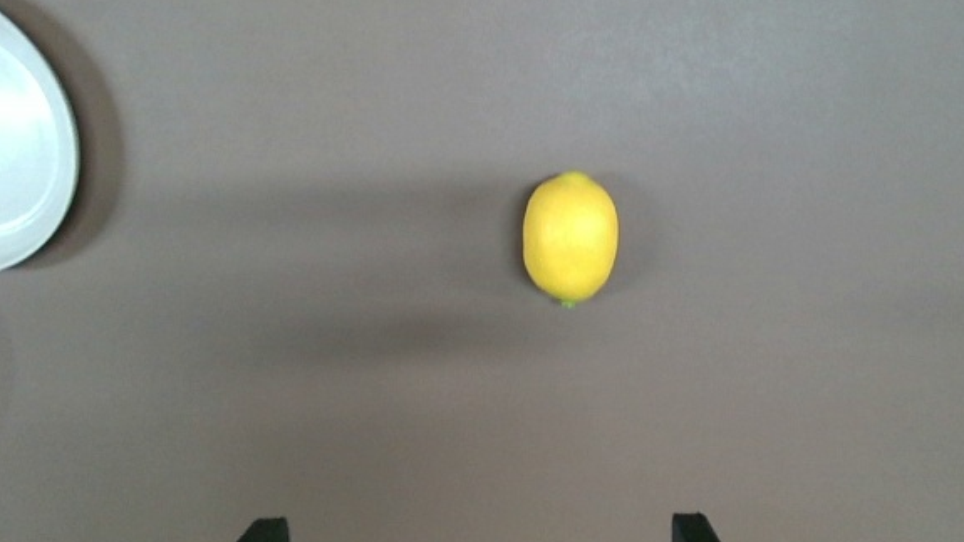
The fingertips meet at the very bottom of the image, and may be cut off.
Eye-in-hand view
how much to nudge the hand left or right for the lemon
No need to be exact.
4 cm to the right

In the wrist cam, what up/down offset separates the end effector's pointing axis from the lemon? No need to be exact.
8 cm up

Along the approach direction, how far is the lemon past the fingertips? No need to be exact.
25 cm

